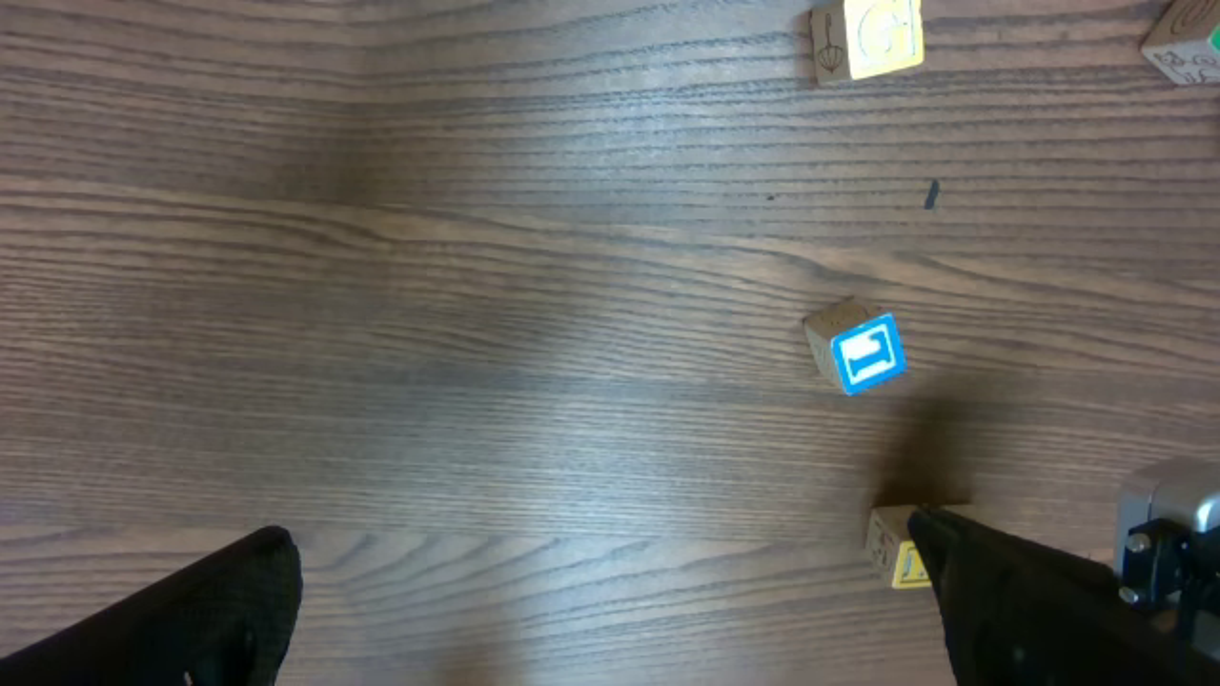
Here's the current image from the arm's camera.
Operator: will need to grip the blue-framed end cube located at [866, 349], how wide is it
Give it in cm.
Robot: 3.1 cm
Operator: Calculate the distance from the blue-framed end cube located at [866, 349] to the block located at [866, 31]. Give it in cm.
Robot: 12.9 cm
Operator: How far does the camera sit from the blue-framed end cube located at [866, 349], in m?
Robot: 0.275 m
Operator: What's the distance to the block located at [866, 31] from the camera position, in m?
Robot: 0.232 m
